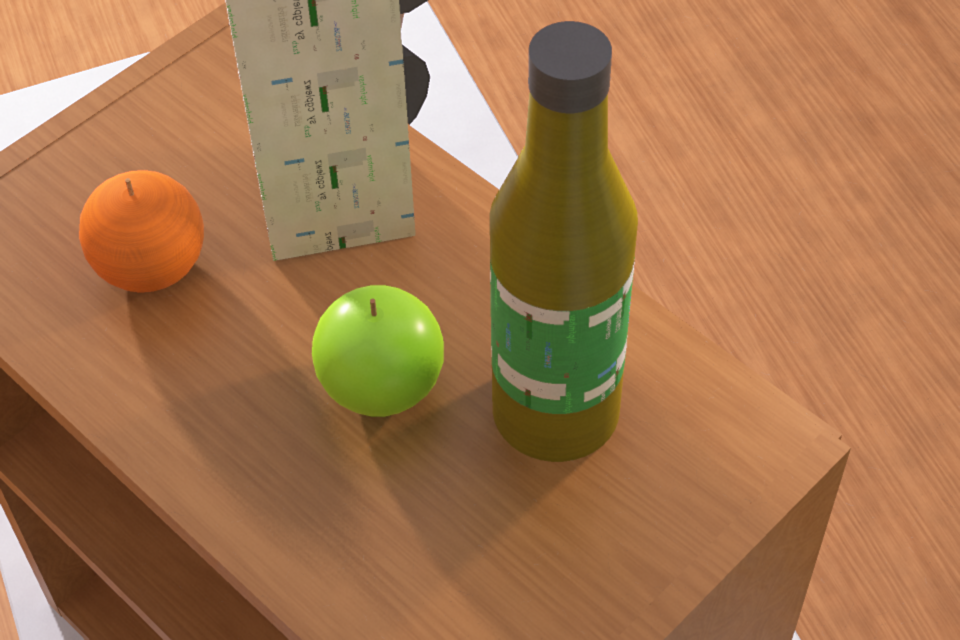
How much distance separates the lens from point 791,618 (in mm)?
889

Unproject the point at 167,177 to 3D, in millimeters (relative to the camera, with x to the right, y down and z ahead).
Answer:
(-152, -69, 809)

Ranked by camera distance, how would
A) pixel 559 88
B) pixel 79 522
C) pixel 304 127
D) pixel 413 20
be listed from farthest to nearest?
pixel 413 20 → pixel 79 522 → pixel 304 127 → pixel 559 88

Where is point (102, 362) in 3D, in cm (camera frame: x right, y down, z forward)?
(-18.2, 2.0, 80.1)

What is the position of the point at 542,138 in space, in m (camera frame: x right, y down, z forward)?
(0.023, -0.067, 0.617)

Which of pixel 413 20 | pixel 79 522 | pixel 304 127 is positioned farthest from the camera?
pixel 413 20

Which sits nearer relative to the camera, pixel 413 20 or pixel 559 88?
pixel 559 88

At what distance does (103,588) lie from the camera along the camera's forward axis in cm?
116.6

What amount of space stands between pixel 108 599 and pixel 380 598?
0.49m

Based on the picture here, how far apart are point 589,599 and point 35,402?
0.43m

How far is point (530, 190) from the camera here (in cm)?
63.8

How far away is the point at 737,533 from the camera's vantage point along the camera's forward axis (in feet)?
2.43

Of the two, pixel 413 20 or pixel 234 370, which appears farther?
pixel 413 20

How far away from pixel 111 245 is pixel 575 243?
25.4cm

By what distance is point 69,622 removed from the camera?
116.2cm

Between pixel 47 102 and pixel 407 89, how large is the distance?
0.38m

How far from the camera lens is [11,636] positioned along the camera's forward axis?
1.97m

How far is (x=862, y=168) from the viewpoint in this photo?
2.39 meters

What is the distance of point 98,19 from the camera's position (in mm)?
2598

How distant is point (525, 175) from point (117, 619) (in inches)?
25.03

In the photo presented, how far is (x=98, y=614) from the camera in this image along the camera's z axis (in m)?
1.15

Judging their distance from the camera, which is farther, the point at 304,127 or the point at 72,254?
the point at 72,254

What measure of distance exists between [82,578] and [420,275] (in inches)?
18.15
